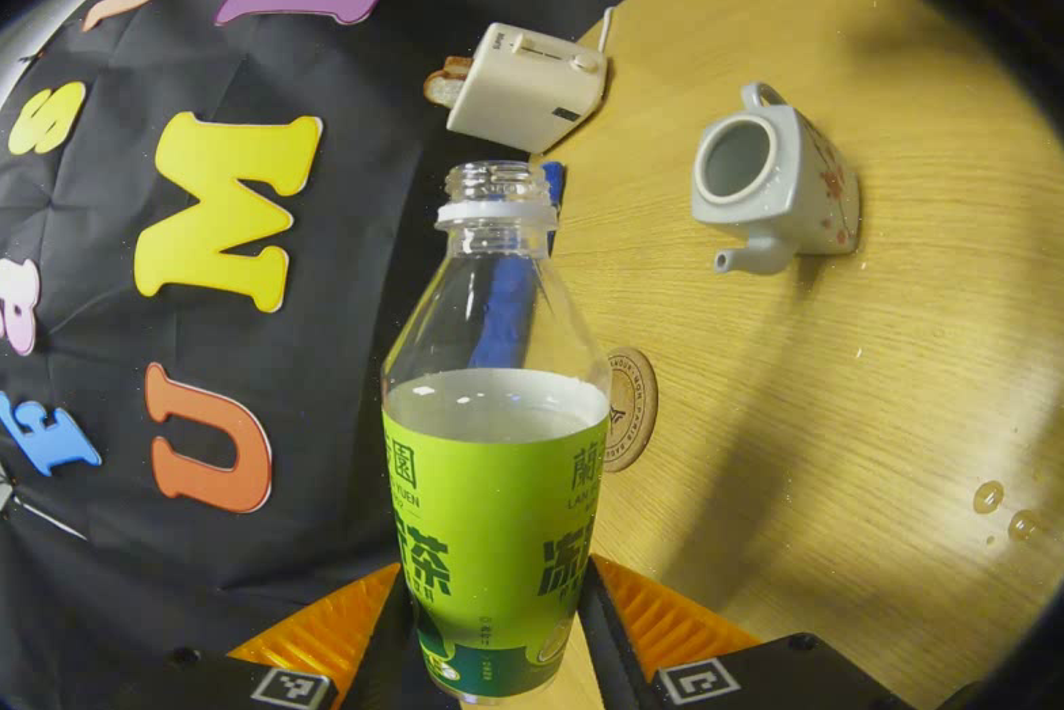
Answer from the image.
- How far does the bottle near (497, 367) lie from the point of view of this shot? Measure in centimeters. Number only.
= 9.2
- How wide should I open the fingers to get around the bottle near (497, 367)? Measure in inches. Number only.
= 2.0
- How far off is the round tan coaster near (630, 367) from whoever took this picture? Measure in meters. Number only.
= 0.289
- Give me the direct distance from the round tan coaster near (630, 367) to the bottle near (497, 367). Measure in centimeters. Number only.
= 22.0
